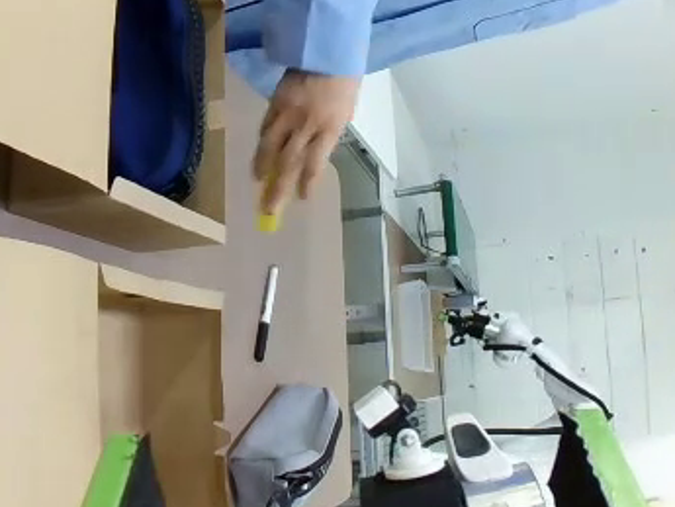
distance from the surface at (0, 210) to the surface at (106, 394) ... 0.181 m.
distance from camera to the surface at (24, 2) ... 0.345 m.
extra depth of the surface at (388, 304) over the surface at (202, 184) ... 1.497 m.
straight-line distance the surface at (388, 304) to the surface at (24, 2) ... 1.824 m.
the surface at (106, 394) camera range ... 0.544 m.
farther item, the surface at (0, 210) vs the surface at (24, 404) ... The surface at (0, 210).
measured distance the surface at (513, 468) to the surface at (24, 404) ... 0.313 m.
